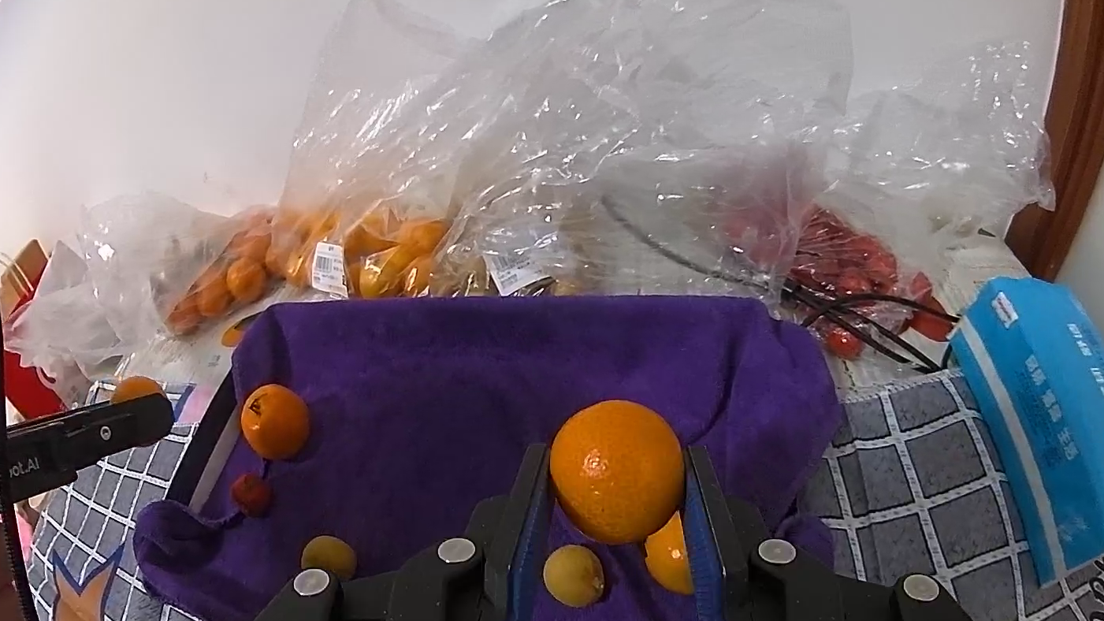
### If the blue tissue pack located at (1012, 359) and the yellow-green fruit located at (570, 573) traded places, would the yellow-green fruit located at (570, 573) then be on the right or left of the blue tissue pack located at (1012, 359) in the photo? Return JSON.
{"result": "right"}

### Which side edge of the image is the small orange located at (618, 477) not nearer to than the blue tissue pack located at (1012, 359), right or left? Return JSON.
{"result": "right"}

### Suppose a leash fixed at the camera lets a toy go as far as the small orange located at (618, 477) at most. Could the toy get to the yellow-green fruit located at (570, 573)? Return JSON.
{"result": "no"}

